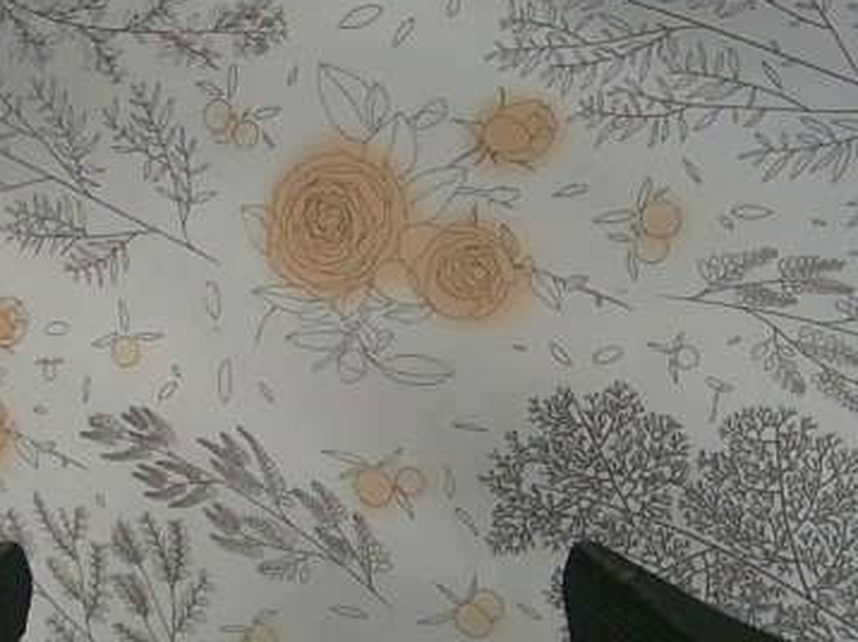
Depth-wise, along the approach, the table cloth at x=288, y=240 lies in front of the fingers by 5.6 inches.
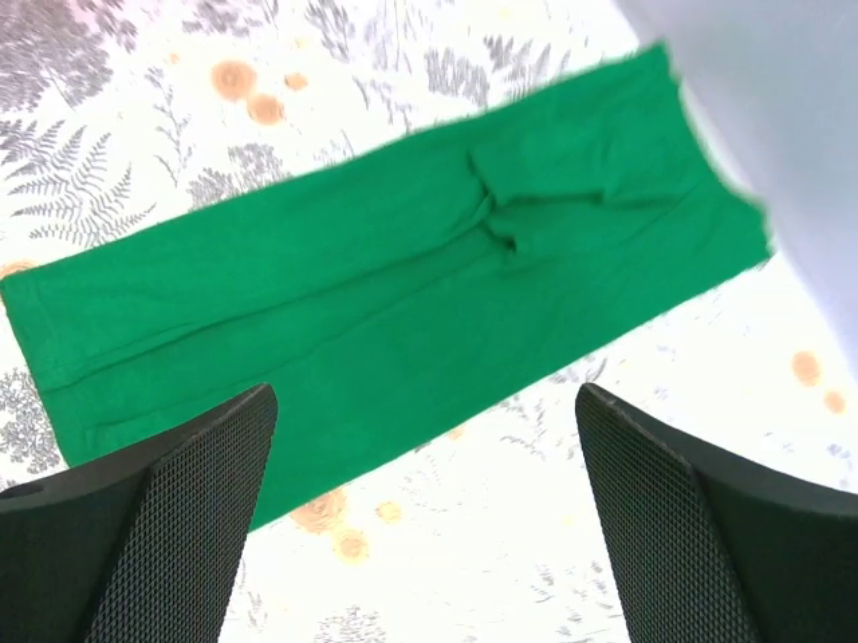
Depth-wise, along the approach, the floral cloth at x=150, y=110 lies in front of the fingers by 13.4 inches.
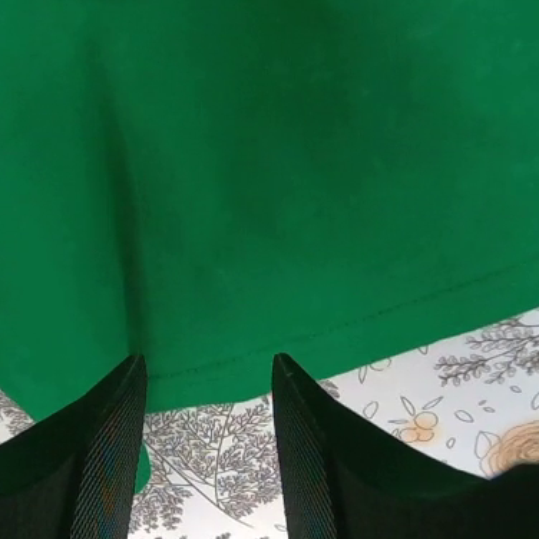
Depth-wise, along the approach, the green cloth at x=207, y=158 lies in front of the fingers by 2.1 inches.
